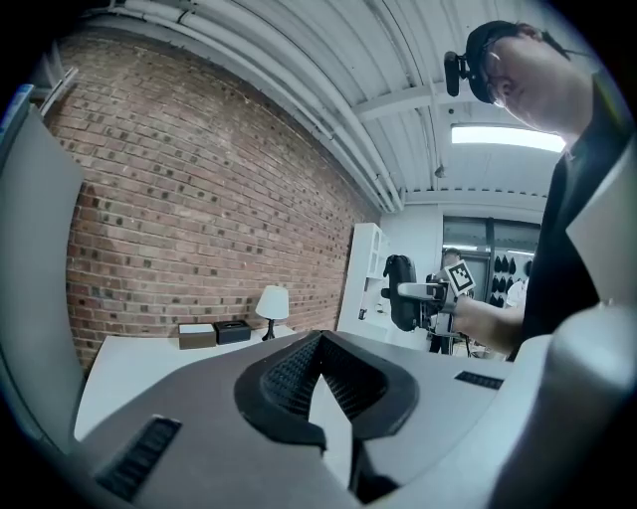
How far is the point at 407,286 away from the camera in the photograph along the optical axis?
0.851ft

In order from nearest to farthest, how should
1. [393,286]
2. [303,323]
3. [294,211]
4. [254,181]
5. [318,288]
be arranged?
[393,286] < [254,181] < [294,211] < [303,323] < [318,288]

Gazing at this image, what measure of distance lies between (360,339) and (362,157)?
6.099 ft

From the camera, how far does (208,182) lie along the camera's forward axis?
0.71 metres

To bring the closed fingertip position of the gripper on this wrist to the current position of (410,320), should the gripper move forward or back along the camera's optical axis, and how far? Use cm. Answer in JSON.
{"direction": "forward", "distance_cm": 16.0}

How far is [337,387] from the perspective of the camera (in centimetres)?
8.1

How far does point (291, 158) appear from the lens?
1136 mm

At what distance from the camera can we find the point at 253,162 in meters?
0.90

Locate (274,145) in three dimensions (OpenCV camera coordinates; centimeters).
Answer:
(-34.3, -86.2, 100.1)

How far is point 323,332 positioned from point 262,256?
1.02 m

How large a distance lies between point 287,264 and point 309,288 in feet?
1.22

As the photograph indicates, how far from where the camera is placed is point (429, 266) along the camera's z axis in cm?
221.7

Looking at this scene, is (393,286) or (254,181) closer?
(393,286)

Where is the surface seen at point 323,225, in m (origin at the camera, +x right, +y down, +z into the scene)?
(0.062, -0.312, 1.535)

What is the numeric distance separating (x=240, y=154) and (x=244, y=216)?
0.42 m

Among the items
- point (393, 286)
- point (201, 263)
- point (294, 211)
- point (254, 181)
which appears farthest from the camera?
point (294, 211)

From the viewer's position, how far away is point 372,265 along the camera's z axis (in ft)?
5.88

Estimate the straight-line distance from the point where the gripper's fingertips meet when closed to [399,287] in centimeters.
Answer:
21.2

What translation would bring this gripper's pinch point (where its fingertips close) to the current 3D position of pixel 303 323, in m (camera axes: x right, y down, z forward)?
(-0.156, 0.631, 1.305)

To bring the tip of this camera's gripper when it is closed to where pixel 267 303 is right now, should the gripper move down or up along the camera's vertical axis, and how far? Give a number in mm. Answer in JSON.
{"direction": "down", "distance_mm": 247}

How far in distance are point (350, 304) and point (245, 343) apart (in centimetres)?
126.3

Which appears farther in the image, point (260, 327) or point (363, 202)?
point (363, 202)

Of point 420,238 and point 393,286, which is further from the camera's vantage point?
point 420,238

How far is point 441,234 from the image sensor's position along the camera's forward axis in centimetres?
218.6

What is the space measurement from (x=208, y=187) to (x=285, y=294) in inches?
31.84

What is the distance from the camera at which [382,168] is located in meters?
1.58

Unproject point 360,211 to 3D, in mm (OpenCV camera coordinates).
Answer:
(644, -664, 2165)
